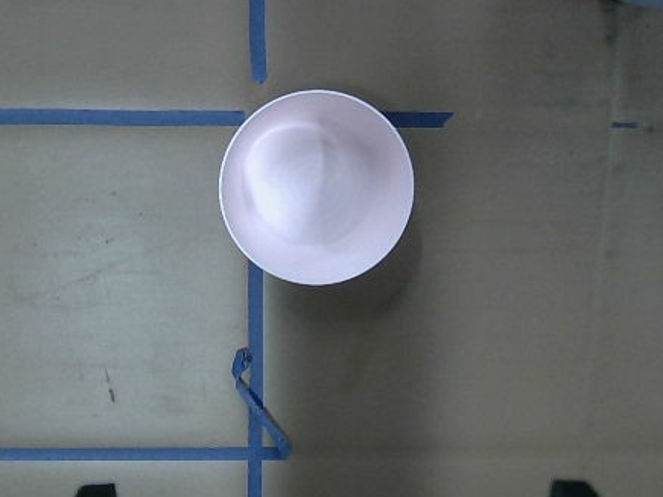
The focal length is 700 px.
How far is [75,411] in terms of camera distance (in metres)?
0.488

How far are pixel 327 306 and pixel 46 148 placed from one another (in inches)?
8.51

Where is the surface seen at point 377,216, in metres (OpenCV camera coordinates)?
(0.030, -0.021, 0.454)

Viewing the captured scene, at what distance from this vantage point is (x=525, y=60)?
466 millimetres

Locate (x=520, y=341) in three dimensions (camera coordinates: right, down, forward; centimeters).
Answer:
(13.2, 6.5, 50.5)

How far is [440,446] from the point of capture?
0.516 m

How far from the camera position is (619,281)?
50.2 centimetres

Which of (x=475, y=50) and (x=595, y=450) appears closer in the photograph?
(x=475, y=50)

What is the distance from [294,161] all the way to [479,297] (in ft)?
0.523

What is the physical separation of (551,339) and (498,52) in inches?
7.94

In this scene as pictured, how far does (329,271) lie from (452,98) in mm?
141

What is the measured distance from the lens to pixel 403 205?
43.5cm

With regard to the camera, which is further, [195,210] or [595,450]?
[595,450]

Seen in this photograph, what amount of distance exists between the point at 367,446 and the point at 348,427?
1.9 centimetres

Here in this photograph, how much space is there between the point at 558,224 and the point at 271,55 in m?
0.225

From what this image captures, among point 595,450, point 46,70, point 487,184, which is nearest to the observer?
point 46,70

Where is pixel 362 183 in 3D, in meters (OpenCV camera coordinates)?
(0.020, -0.043, 0.463)

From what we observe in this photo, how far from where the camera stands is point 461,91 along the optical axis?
467 mm

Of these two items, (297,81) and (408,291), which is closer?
(297,81)

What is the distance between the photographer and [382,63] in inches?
18.05

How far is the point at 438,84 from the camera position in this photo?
46.4 cm

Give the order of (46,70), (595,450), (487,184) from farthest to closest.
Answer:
(595,450), (487,184), (46,70)

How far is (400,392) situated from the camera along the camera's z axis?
50.5 cm
